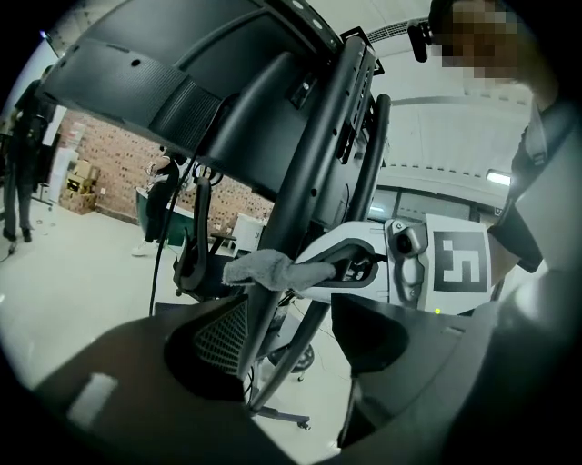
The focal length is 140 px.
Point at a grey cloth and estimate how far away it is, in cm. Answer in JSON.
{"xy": [269, 269], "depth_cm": 12.6}
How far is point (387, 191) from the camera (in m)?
2.948
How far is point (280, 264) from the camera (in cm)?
12.9
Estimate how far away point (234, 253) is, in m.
2.666
